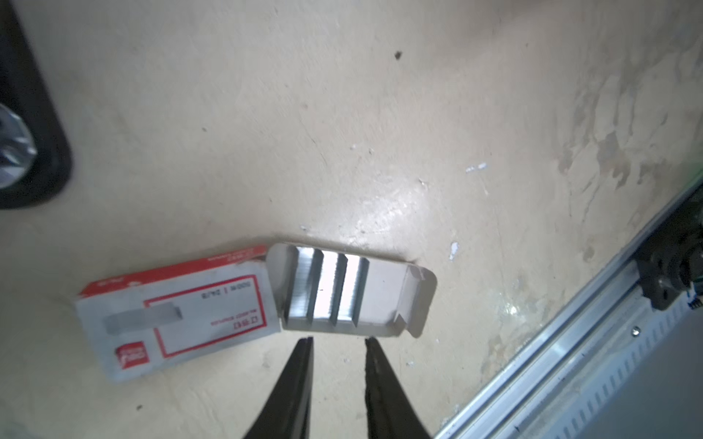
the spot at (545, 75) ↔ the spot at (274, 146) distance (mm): 175
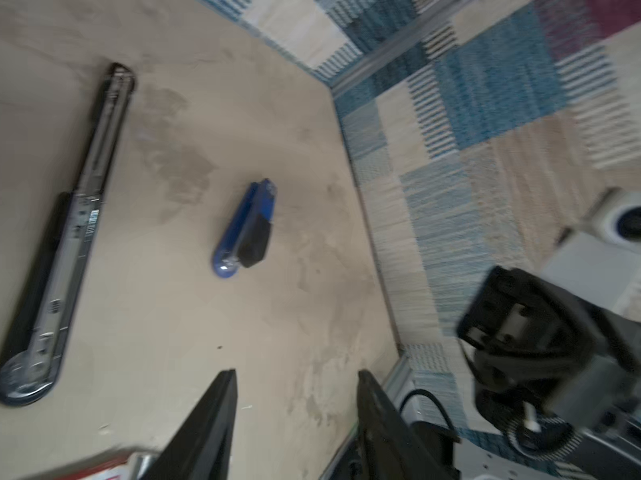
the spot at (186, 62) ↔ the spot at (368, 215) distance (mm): 567
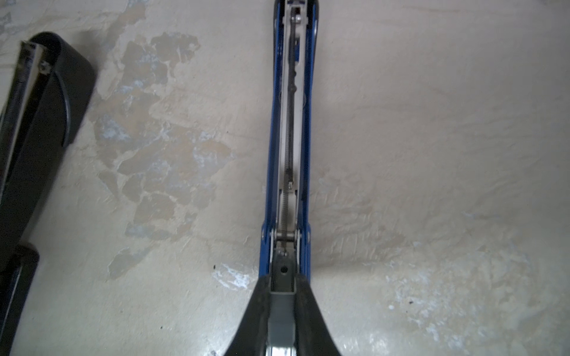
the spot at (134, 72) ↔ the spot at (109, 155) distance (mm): 62
